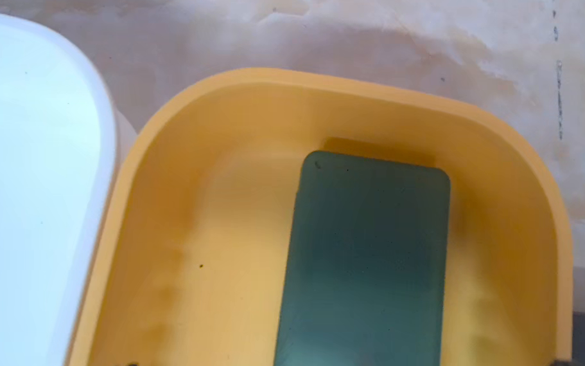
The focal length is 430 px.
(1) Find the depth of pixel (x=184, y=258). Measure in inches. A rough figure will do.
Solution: 8 inches.
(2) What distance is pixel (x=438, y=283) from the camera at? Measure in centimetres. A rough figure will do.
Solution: 18 centimetres.
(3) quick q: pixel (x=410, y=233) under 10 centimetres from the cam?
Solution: No.
